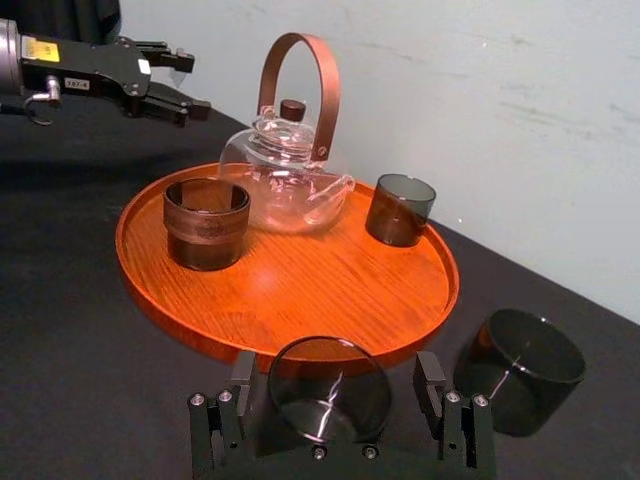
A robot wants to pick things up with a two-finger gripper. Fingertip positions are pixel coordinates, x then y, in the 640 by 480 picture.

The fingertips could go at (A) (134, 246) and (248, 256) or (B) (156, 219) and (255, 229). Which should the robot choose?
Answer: B

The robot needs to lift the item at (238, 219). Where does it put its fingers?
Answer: [[153, 221], [258, 225]]

